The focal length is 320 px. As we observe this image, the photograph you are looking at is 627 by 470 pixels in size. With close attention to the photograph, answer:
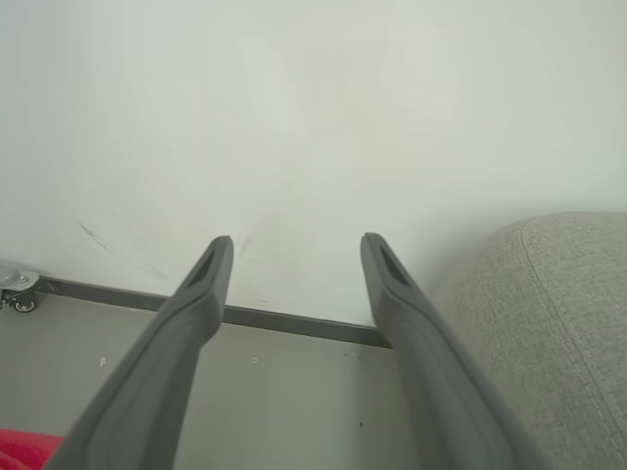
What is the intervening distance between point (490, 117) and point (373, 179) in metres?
0.118

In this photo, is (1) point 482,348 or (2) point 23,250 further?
(2) point 23,250

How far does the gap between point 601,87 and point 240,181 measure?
0.347 metres

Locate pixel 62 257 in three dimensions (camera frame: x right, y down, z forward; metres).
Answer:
(-0.449, 0.041, 0.533)

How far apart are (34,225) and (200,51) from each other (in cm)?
43.5

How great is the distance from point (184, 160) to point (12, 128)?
244 mm

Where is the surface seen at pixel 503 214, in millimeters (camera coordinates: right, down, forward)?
(201, -22, 366)

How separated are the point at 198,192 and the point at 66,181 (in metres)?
0.203

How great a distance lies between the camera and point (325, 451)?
43.6 centimetres

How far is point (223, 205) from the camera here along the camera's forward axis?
1.356ft

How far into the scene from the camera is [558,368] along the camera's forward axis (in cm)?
19.6

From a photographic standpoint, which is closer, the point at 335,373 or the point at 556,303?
the point at 556,303

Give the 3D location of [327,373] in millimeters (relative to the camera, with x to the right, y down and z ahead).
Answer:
(22, 218, 520)

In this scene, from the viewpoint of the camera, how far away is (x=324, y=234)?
42.1cm

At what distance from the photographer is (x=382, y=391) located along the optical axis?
1.644 ft

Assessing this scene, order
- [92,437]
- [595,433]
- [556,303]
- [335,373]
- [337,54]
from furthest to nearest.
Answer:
1. [335,373]
2. [337,54]
3. [556,303]
4. [595,433]
5. [92,437]

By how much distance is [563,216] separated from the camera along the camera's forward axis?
294mm

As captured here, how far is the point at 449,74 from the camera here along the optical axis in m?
0.288

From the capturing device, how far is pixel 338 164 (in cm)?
35.5

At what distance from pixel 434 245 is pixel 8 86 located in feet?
1.794

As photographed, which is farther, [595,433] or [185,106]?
[185,106]

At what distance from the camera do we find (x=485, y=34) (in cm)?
26.6

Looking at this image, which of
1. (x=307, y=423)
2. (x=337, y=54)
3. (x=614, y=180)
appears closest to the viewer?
(x=337, y=54)
